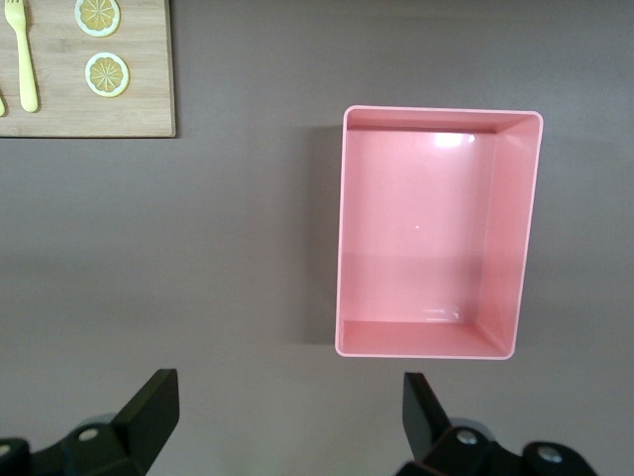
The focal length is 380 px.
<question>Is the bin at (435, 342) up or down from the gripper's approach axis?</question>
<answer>Down.</answer>
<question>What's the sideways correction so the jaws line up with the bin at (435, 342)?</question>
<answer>18.1 cm to the right.</answer>
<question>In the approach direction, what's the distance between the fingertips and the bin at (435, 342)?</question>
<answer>About 37.1 cm.</answer>
